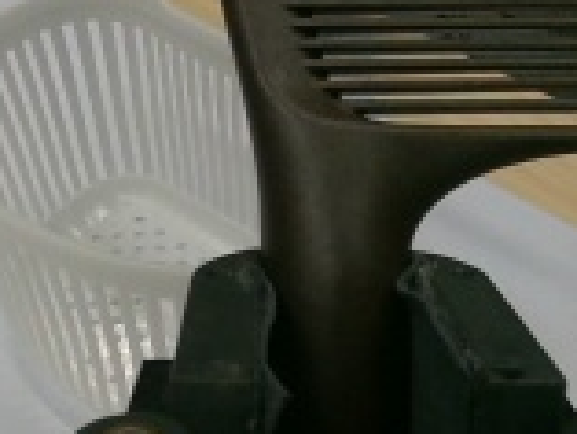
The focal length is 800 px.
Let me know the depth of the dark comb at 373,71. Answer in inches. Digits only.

3.8

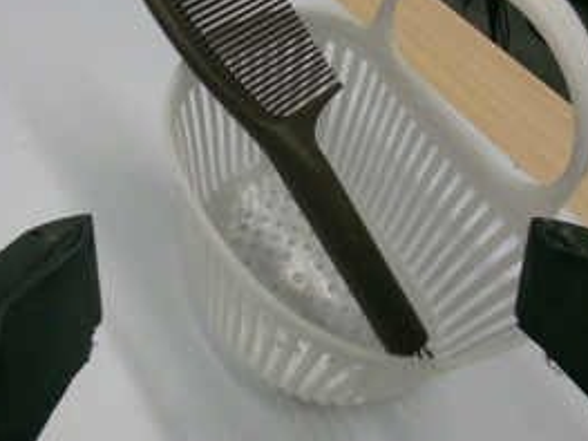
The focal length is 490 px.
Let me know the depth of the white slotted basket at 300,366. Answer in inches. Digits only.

6.7

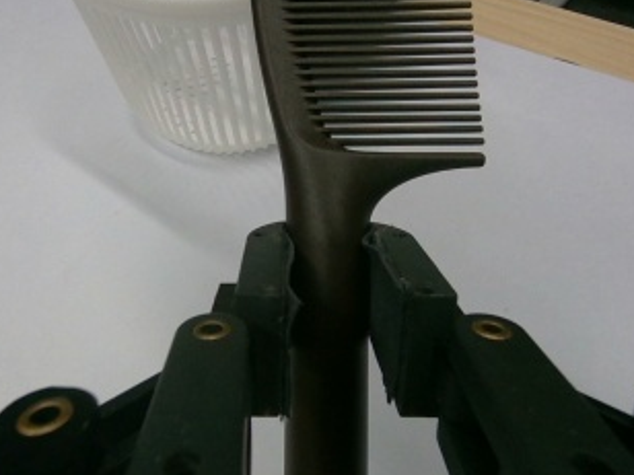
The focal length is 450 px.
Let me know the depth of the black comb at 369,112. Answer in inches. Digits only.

3.4

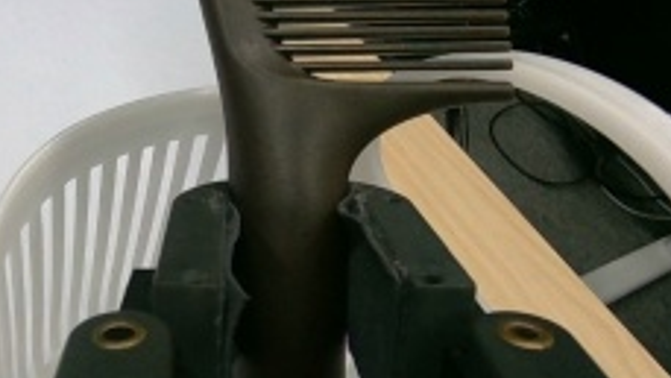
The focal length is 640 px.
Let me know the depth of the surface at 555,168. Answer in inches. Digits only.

63.1

